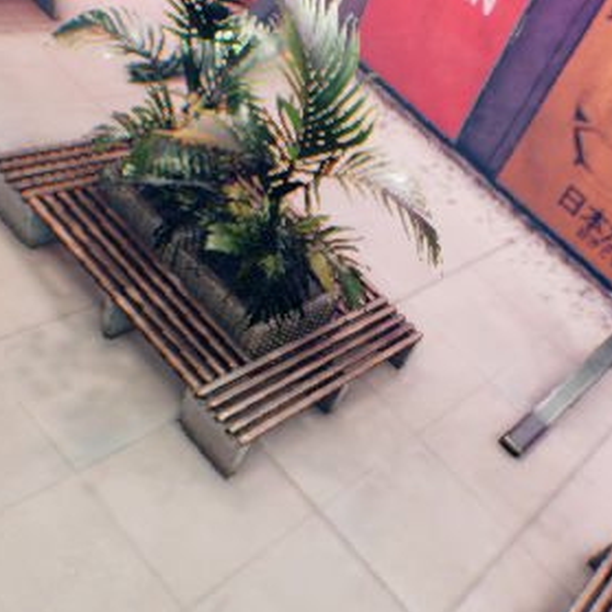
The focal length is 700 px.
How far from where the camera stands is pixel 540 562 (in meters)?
6.80

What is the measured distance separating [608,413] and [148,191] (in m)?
6.20

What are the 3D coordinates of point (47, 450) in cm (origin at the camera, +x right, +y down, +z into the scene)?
(-211, 124, 621)

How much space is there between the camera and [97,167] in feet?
25.9

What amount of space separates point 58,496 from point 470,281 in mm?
5995

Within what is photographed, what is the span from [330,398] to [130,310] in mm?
2081

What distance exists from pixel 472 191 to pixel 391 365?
177 inches

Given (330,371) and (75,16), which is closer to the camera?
(330,371)

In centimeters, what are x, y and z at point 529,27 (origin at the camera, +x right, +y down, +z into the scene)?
(334, -406, 1020)

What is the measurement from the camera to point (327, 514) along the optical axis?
6.51m

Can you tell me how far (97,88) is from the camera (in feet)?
32.6

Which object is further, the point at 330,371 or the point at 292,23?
the point at 330,371

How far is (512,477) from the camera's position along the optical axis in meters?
7.46

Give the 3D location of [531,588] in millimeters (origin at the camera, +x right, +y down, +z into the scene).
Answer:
(2260, 2824, 6557)

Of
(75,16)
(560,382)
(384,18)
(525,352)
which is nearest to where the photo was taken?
(560,382)

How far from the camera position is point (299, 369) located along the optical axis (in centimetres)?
680

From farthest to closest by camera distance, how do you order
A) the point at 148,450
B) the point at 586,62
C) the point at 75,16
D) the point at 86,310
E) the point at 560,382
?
1. the point at 75,16
2. the point at 586,62
3. the point at 560,382
4. the point at 86,310
5. the point at 148,450

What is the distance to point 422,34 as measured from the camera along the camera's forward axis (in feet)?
37.5

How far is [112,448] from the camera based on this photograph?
21.0 ft

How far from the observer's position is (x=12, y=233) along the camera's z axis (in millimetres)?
7755

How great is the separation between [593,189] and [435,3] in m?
3.84

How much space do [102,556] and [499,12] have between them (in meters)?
9.01
